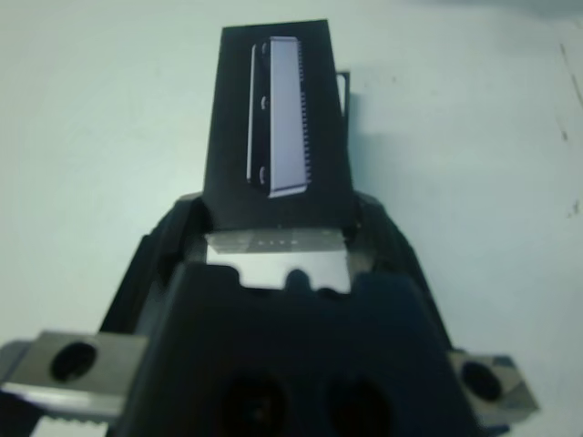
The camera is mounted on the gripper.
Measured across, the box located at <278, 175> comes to 5.6 centimeters.
